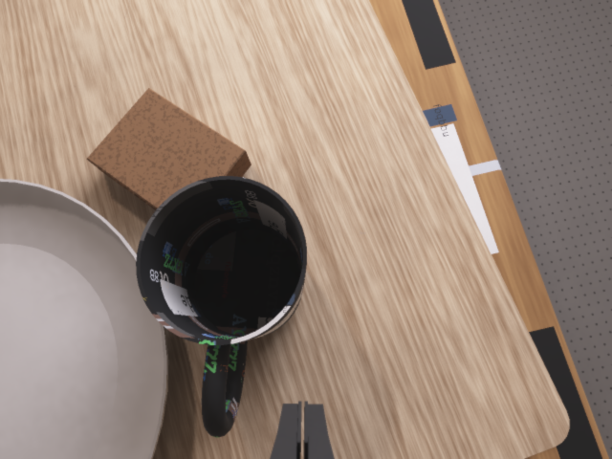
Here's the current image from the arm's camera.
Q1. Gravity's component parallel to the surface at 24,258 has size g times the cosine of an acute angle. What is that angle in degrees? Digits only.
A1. 90

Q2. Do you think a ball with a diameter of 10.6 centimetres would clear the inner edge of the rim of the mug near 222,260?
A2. no

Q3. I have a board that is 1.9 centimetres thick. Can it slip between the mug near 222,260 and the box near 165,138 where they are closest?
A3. no

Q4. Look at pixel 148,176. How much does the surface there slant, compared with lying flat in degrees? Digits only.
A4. 0

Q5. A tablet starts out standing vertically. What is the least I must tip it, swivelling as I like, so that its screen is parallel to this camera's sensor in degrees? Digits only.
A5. 74

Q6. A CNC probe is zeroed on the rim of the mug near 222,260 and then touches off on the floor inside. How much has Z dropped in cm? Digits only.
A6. 6.3

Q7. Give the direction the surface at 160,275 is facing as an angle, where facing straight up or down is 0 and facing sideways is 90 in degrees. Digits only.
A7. 85

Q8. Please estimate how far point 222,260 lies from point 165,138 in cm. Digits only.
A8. 7.8

